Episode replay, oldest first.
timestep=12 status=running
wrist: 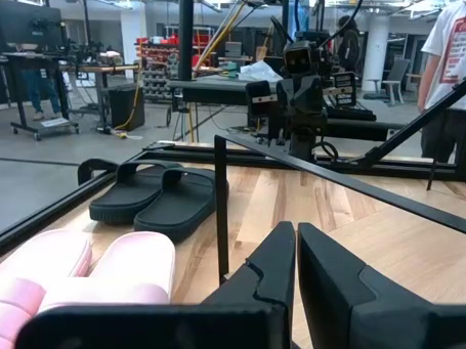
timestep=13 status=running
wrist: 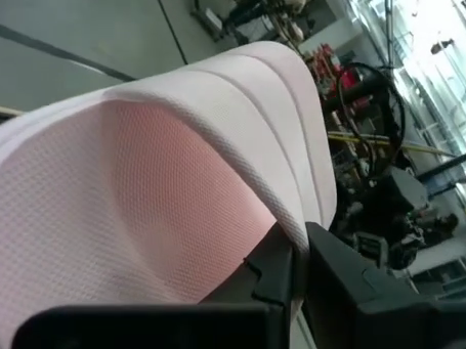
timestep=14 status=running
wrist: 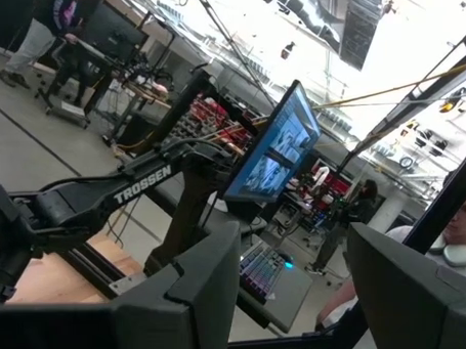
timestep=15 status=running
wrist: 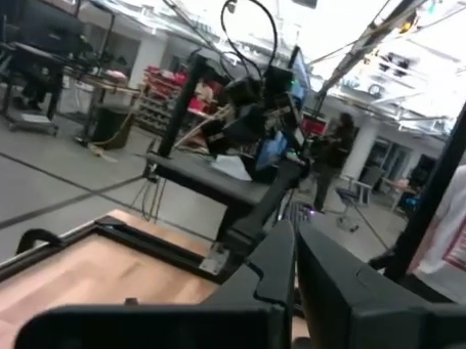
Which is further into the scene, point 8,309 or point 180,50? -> point 180,50
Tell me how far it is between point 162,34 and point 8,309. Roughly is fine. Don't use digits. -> four hundred forty-three centimetres
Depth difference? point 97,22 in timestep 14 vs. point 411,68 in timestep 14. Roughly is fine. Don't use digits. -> ninety-seven centimetres
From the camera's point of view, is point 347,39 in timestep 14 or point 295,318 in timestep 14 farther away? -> point 347,39 in timestep 14
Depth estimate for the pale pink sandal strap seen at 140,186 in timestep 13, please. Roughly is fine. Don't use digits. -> thirteen centimetres
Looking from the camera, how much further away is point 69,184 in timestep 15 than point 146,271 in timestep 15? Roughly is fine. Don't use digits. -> two hundred thirty-one centimetres
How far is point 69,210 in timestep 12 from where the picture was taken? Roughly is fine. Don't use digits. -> sixty-nine centimetres
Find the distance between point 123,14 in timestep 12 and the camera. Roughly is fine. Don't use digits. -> four hundred forty-five centimetres
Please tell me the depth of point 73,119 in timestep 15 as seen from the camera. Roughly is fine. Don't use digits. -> four hundred forty-three centimetres
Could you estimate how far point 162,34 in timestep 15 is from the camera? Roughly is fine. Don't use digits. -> four hundred forty-five centimetres
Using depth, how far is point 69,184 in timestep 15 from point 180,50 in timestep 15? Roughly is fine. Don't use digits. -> two hundred thirty-nine centimetres
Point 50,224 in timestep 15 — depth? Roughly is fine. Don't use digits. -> two hundred thirty-eight centimetres
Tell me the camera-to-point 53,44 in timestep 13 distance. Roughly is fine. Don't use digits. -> one hundred ninety-seven centimetres
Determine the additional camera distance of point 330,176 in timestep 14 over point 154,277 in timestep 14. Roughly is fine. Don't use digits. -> four hundred thirty-two centimetres
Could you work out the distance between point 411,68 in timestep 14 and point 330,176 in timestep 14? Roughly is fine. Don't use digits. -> one hundred seventy-five centimetres
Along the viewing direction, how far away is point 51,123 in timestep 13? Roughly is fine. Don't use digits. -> eleven centimetres
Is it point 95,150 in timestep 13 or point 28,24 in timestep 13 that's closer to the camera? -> point 95,150 in timestep 13
